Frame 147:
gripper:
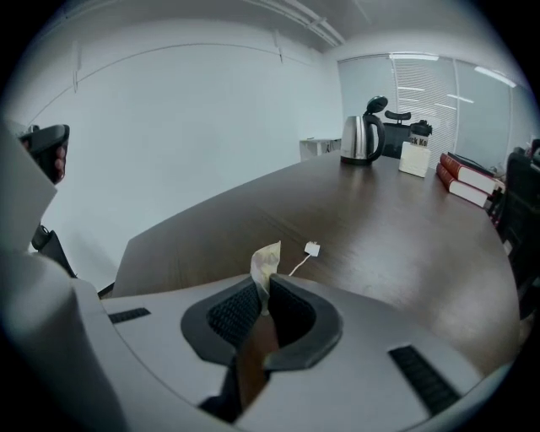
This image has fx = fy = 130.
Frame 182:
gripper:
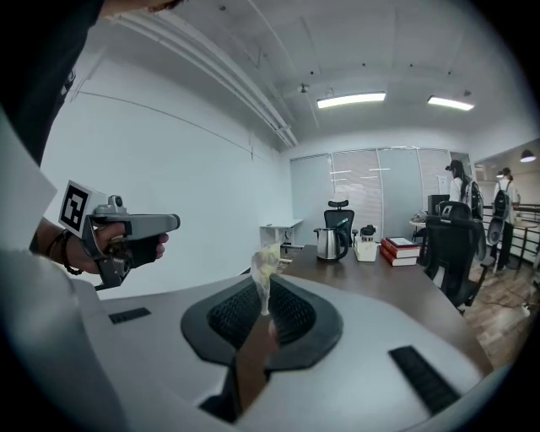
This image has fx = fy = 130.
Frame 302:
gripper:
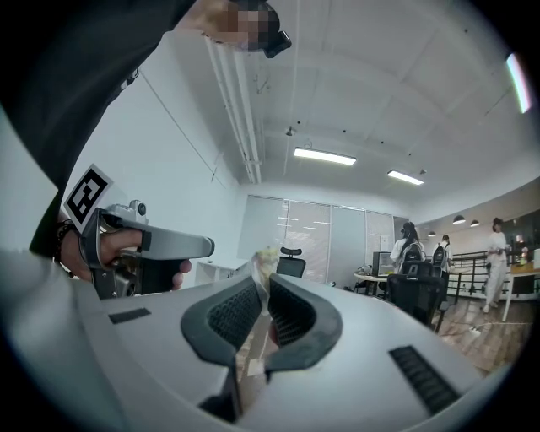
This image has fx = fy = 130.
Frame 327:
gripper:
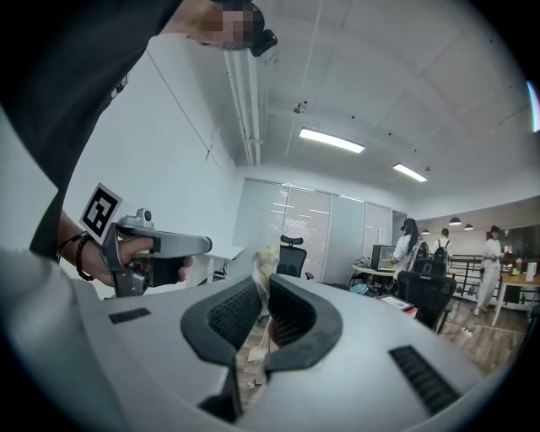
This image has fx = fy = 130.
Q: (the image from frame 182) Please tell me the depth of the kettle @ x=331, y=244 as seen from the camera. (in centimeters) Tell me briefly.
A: In camera coordinates, the kettle @ x=331, y=244 has a depth of 77 centimeters.
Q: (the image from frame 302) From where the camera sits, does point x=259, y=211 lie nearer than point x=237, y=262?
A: no
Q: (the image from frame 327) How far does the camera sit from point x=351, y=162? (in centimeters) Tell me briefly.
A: Point x=351, y=162 appears at a camera distance of 319 centimeters.
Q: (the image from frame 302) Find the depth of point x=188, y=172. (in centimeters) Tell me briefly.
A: Measured from the camera, point x=188, y=172 is 138 centimeters away.
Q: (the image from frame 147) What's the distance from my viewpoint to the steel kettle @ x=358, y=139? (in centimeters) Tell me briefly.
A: Relative to the camera, the steel kettle @ x=358, y=139 sits at a depth of 44 centimeters.
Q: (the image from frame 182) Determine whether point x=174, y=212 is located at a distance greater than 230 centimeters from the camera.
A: no
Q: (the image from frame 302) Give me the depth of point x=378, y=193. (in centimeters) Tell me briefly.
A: Point x=378, y=193 has a depth from the camera of 324 centimeters.
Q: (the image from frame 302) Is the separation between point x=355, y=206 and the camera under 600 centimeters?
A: yes
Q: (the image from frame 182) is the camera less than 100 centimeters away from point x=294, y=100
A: no
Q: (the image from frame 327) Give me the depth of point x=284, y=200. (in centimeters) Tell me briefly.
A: The depth of point x=284, y=200 is 302 centimeters.
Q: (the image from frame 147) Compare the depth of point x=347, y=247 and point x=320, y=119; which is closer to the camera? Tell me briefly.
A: Of the two, point x=347, y=247 and point x=320, y=119, the one nearest the camera is point x=347, y=247.
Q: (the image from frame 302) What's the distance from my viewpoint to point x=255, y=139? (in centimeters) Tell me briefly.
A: From where the picture was taken, point x=255, y=139 is about 277 centimeters away.
